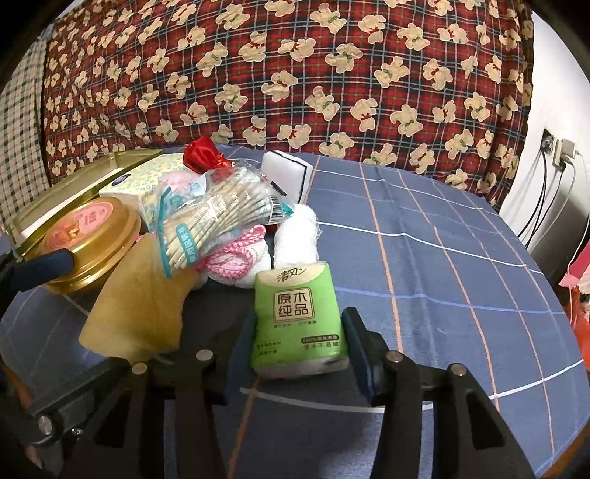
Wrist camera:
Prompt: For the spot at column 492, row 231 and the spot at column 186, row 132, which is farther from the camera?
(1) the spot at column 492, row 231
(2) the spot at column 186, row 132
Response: (2) the spot at column 186, row 132

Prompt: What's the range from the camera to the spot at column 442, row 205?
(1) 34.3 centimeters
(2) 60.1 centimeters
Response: (1) 34.3 centimeters

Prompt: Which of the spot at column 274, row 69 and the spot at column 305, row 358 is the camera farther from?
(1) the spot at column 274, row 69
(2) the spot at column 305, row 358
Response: (1) the spot at column 274, row 69

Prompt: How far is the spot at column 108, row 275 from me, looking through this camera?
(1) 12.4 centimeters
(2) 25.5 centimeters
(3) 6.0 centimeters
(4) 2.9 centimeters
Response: (1) 12.4 centimeters

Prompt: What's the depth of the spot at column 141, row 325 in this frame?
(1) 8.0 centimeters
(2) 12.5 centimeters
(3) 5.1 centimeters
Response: (1) 8.0 centimeters

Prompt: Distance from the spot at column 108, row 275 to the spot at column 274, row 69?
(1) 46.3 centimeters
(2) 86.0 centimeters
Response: (1) 46.3 centimeters

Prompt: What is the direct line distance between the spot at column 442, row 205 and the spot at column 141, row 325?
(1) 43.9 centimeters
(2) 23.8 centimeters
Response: (1) 43.9 centimeters

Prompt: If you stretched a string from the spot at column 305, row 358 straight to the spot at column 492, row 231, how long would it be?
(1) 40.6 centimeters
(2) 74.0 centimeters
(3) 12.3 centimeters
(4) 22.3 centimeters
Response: (1) 40.6 centimeters

